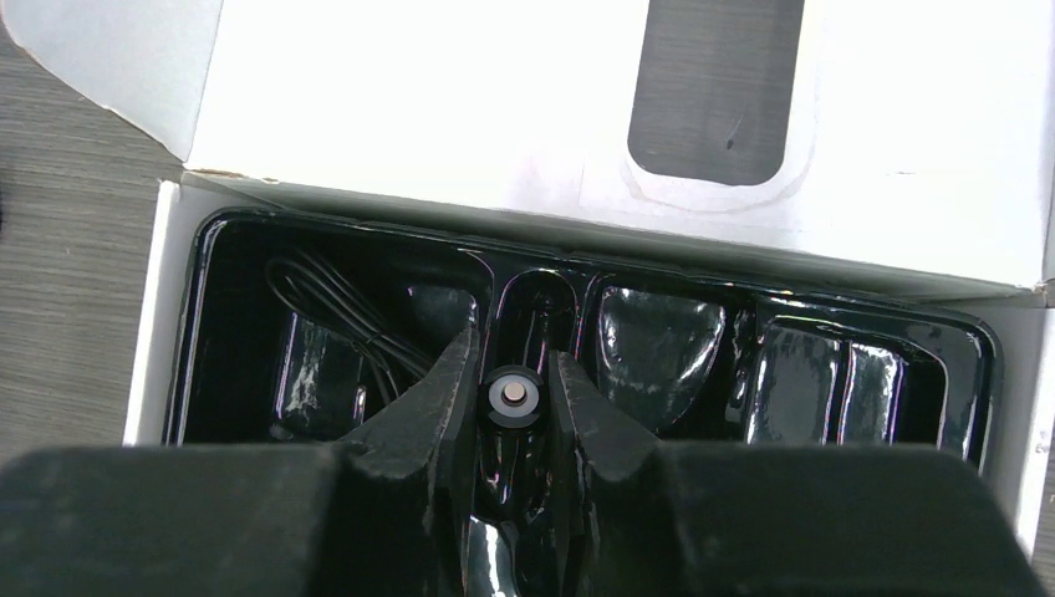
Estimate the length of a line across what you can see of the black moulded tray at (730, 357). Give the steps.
True span ≈ 25.3 cm
Edge pixels: (186, 325), (998, 347)
Span in pixels = √((998 - 186)² + (347 - 325)²) = 812 px
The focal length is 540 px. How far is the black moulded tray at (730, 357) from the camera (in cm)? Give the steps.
Depth = focal length · true span / span in pixels = 540 · 25.3 / 812 = 16.8 cm
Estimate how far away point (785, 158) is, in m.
0.156
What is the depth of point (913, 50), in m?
0.154
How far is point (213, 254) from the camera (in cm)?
18.3
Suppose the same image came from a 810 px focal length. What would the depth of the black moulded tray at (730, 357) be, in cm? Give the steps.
Depth = focal length · true span / span in pixels = 810 · 25.3 / 812 = 25.2 cm
